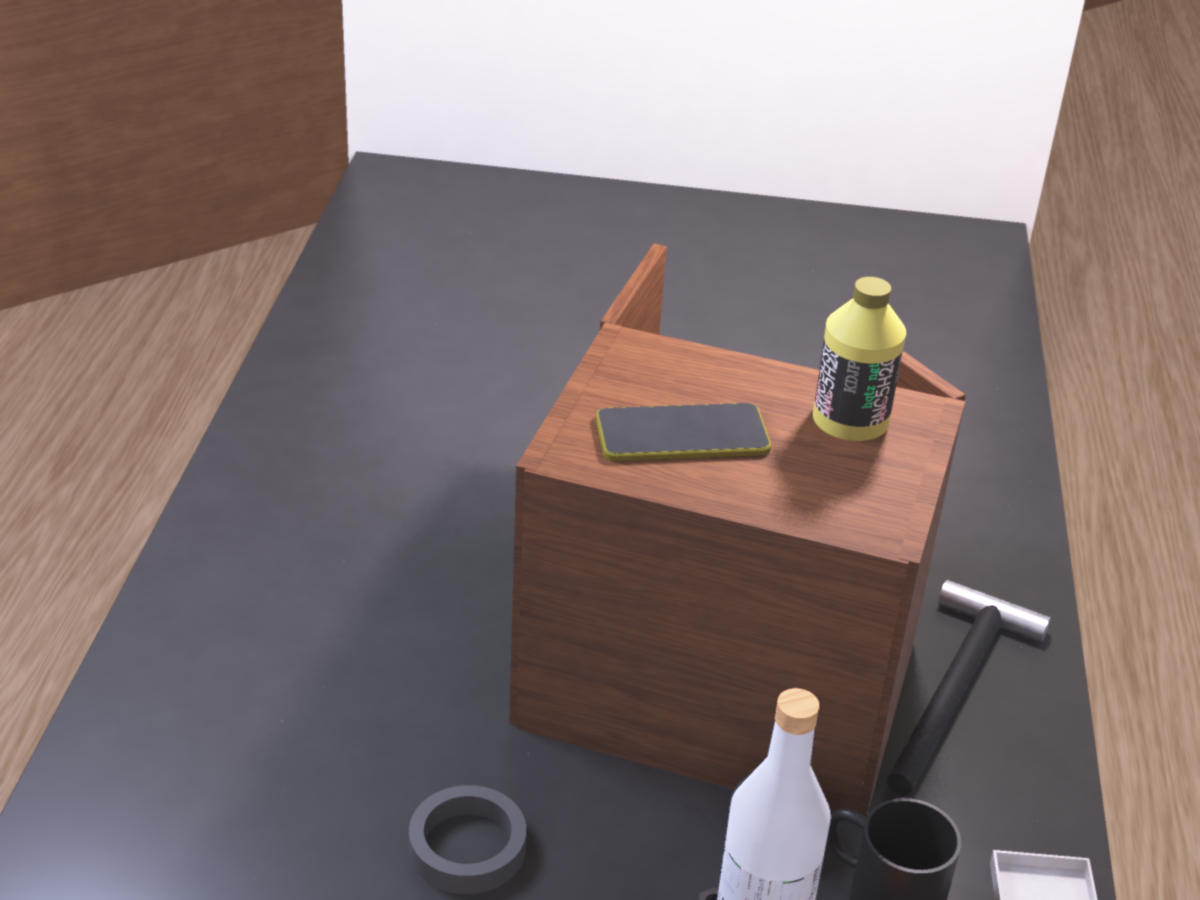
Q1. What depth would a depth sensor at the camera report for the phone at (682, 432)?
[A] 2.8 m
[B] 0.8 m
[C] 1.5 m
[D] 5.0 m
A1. C

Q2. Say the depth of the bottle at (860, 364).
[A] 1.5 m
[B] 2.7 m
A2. A

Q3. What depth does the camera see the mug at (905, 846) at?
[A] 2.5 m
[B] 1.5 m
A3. B

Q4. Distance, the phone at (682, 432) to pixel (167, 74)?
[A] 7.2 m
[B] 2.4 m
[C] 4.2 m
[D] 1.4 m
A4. B

